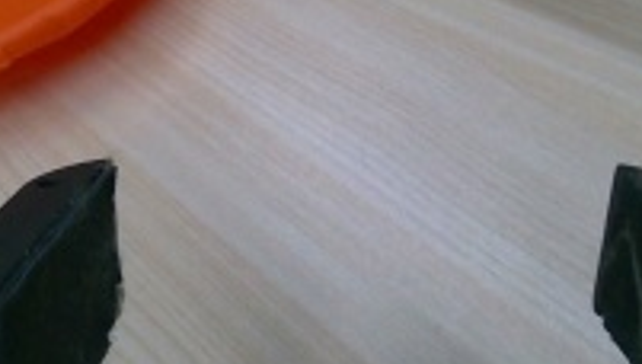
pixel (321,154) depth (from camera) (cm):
16.8
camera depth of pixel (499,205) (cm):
15.3
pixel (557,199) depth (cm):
15.2
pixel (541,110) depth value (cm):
16.5
